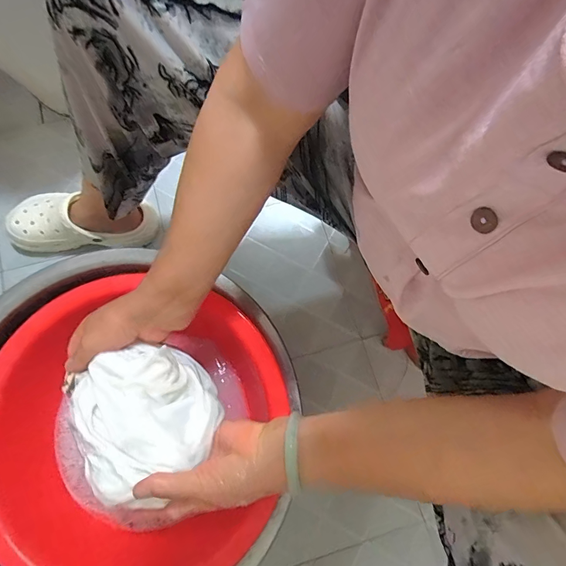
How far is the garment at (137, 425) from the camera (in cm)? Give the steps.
Endpoints: (146, 343), (146, 509)
Actual size ≈ 16.9 cm
Size in the image = 509 - 343 = 166 px
Focal length ≈ 370 px
Distance = focal length * actual size / size in the image = 370 * 16.9 / 166 = 37.7 cm
